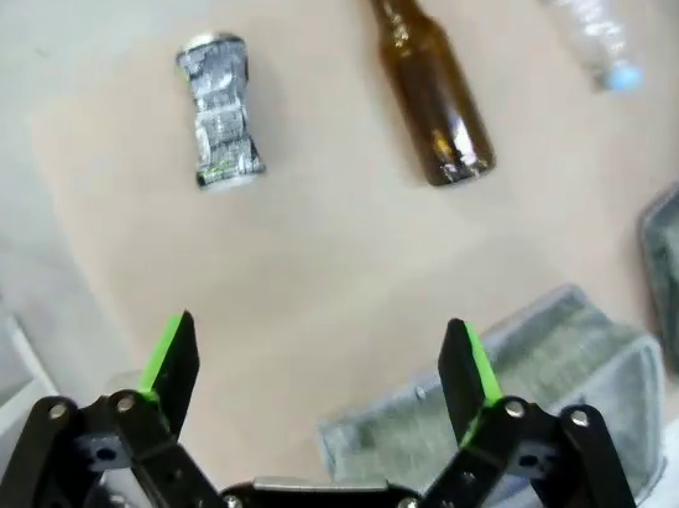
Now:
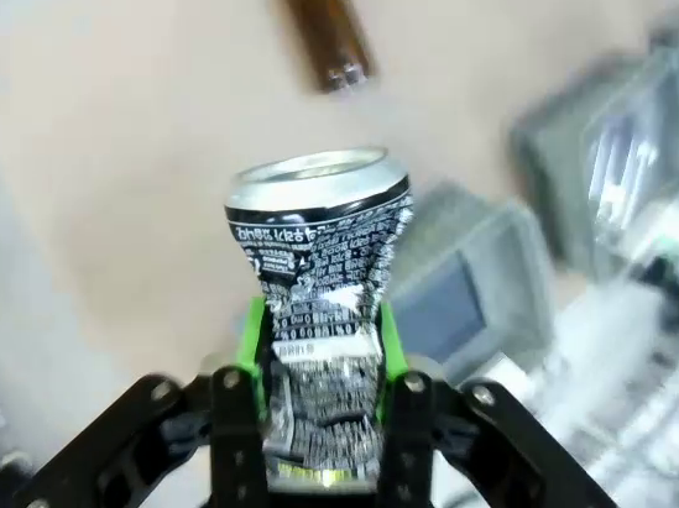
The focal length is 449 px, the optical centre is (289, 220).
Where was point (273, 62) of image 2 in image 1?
[373, 145]
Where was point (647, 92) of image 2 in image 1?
out of view
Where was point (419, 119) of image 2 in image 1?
[542, 214]
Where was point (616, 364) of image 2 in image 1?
out of view
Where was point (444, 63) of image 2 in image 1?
[574, 146]
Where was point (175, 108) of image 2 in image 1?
[255, 195]
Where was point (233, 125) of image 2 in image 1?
[322, 219]
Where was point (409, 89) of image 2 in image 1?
[533, 179]
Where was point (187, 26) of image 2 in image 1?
[271, 99]
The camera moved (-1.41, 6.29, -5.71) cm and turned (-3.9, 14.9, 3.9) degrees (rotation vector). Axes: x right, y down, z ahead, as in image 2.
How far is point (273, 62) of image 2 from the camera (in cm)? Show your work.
In image 1: (373, 145)
Lens distortion: too large to triangulate
Depth by eye ≈ 39.4 cm
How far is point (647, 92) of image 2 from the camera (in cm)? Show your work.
In image 1: out of view, so can't triangulate
Depth by eye ≈ 47.2 cm
